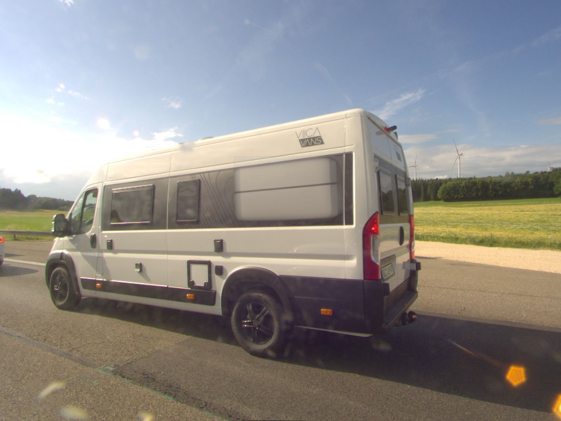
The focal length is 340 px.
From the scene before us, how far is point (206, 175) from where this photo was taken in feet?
13.8

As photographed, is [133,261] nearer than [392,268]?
No

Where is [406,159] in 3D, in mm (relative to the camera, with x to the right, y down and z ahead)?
(1714, -661, 4751)

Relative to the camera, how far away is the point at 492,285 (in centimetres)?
802

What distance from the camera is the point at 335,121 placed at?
346 centimetres

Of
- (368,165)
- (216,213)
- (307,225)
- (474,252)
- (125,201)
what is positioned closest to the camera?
(368,165)

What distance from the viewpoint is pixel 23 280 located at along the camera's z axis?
8192mm

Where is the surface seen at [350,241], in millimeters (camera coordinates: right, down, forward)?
(641, 274, 3202)

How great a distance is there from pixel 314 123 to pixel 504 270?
976 centimetres

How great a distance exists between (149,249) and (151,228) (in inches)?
10.6

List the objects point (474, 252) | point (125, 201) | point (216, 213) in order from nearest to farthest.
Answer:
point (216, 213) → point (125, 201) → point (474, 252)

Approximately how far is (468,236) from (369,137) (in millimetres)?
31170

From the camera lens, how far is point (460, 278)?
353 inches

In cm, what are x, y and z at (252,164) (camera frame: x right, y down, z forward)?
(-31, -50, 386)

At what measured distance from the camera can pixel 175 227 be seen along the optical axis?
174 inches

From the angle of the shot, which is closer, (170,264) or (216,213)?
(216,213)

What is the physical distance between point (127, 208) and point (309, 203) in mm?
3484

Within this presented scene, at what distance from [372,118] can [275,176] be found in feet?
3.72

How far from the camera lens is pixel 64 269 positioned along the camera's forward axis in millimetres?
5669

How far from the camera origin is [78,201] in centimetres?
567

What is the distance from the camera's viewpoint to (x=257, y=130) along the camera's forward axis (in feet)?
13.0

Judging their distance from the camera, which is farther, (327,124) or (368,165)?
(327,124)

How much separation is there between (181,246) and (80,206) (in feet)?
8.18
